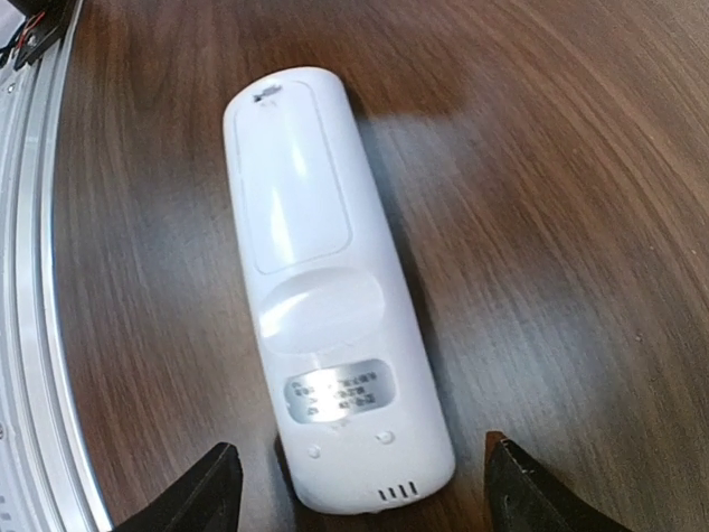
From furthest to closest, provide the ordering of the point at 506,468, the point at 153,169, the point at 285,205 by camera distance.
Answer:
the point at 153,169
the point at 285,205
the point at 506,468

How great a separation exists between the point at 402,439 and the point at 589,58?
0.15 m

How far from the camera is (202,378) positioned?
118 millimetres

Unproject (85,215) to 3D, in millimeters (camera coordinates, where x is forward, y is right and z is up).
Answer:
(150, -129, 24)

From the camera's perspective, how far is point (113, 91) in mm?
169

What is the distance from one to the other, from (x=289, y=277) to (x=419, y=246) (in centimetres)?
4.1

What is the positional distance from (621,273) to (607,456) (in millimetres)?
56

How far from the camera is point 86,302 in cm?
13.8

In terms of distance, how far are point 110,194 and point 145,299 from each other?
59mm

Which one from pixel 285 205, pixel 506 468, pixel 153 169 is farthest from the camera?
pixel 153 169

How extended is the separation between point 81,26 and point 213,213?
0.26 metres

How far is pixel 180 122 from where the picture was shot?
147mm

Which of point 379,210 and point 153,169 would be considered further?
point 153,169

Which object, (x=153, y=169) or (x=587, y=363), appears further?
(x=153, y=169)

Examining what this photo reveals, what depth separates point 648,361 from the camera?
0.295ft

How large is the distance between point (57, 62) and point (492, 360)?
34.7 centimetres

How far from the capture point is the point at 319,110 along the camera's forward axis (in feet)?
0.36

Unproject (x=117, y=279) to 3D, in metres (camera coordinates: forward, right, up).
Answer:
(0.136, -0.098, -0.006)

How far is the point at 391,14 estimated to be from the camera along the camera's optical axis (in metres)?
0.14

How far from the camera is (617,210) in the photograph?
10.2cm

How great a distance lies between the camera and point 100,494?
0.12m

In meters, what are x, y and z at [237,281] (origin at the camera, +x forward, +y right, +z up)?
(0.123, -0.039, -0.005)

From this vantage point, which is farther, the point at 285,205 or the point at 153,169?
the point at 153,169
